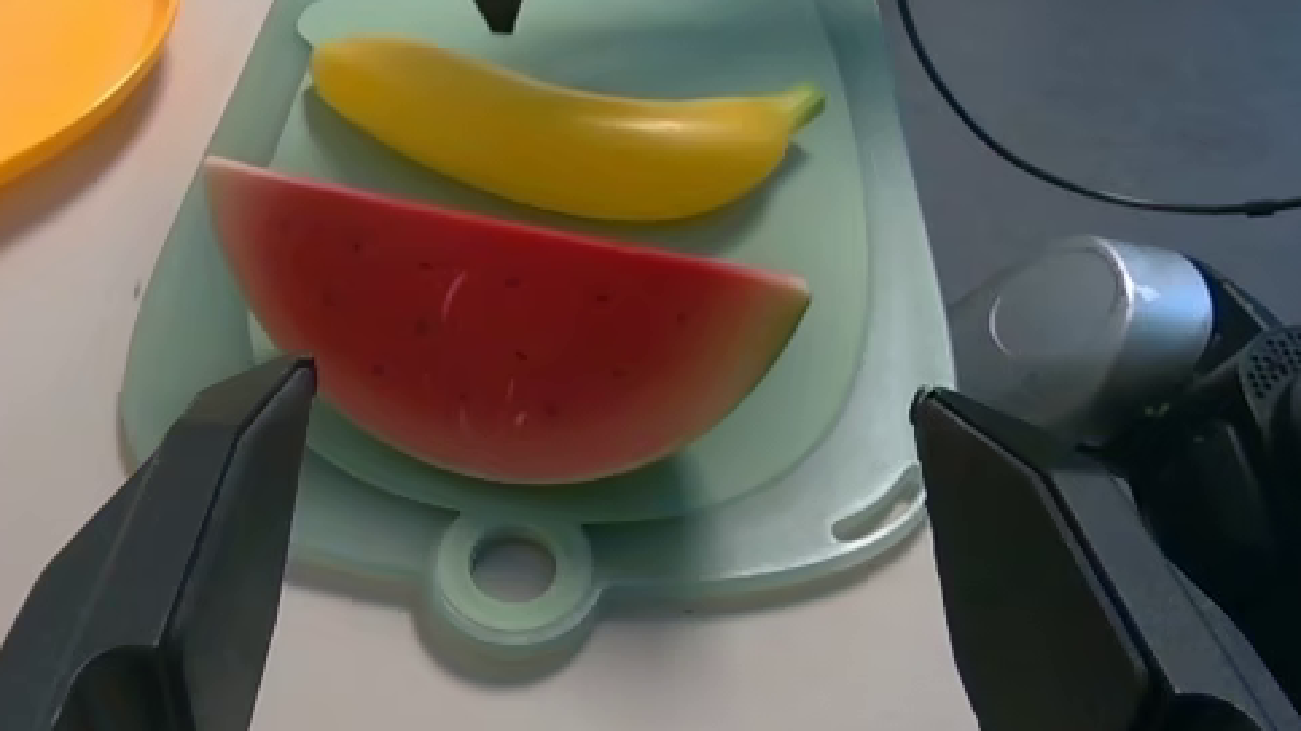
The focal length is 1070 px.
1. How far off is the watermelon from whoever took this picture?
211mm
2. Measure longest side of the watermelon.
106mm
